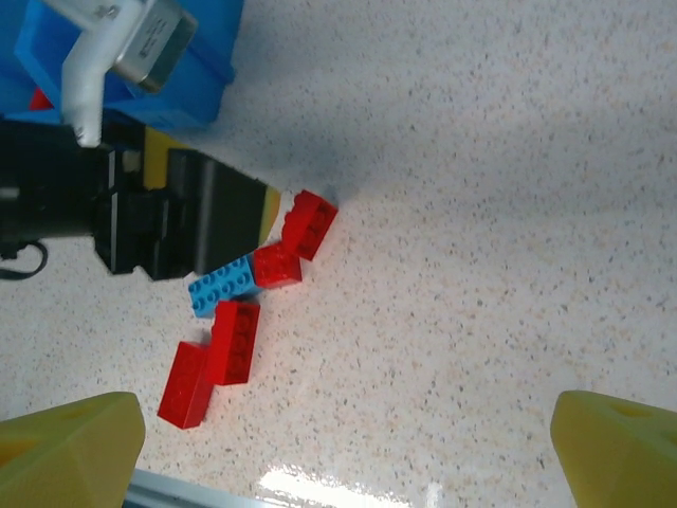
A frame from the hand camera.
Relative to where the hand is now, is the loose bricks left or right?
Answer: left
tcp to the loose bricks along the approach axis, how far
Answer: around 7.5 inches
